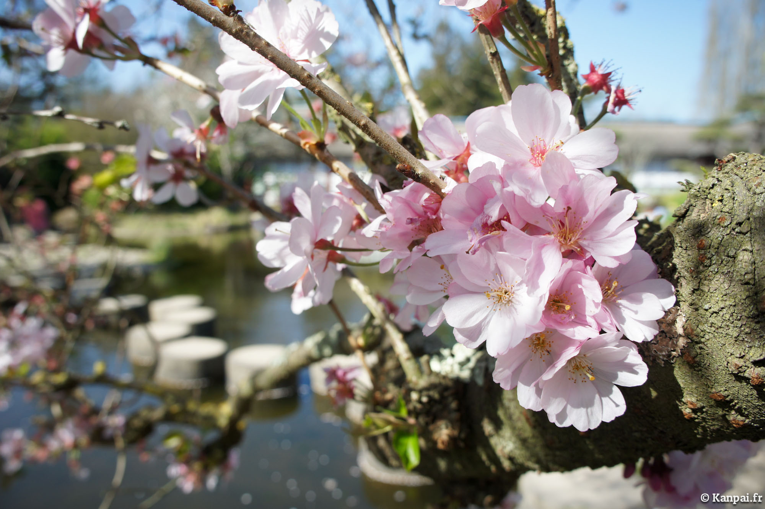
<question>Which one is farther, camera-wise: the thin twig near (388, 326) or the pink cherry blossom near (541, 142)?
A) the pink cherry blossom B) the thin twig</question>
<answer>B</answer>
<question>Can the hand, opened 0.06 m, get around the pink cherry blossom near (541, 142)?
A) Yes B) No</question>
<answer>A</answer>
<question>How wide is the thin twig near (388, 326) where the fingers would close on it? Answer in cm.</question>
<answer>0.4 cm</answer>
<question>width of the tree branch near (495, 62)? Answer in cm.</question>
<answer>0.5 cm</answer>
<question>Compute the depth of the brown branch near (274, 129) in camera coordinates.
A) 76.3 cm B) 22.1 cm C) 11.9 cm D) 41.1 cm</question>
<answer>B</answer>
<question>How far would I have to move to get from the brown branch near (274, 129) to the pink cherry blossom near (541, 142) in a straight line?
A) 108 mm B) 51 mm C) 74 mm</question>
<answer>A</answer>
